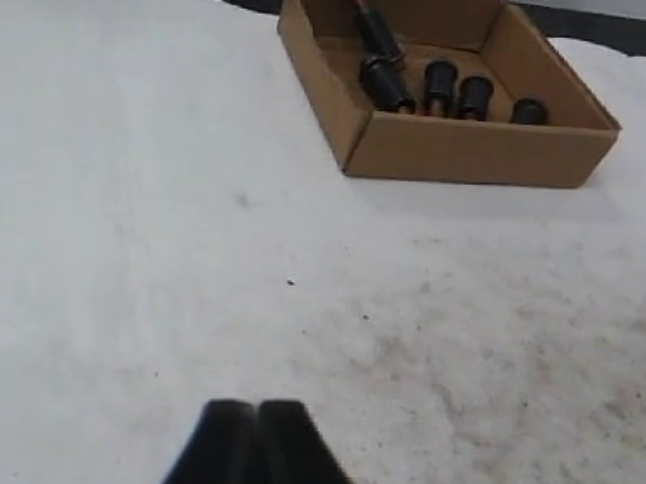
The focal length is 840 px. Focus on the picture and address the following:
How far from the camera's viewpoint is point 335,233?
0.407 m

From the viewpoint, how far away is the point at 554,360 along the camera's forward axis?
0.389 meters

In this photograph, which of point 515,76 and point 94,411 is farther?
point 515,76

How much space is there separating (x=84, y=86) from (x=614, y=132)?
287 mm

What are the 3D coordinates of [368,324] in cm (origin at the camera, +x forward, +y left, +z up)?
(36.8, -1.9, -3.5)

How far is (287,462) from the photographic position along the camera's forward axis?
0.097 metres

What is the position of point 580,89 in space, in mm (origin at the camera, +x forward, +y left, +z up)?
(514, -149, 89)

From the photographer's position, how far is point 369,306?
377mm

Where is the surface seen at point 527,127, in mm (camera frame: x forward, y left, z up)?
(456, -106, 60)

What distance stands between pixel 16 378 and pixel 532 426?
20.4 cm

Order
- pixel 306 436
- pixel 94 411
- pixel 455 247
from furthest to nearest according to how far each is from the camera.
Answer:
pixel 455 247 → pixel 94 411 → pixel 306 436

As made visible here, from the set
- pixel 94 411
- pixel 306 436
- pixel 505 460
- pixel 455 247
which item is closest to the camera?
pixel 306 436

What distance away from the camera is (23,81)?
0.419 meters

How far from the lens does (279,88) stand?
489 mm

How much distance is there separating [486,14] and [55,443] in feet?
1.379

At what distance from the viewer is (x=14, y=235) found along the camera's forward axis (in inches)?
13.39

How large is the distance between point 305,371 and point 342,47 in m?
0.275

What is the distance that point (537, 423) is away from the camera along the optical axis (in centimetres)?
35.7

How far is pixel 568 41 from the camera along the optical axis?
651mm

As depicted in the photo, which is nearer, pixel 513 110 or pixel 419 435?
pixel 419 435

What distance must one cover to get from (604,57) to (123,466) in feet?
1.671

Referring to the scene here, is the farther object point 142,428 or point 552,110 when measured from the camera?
point 552,110

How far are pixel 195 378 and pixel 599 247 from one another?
0.821ft
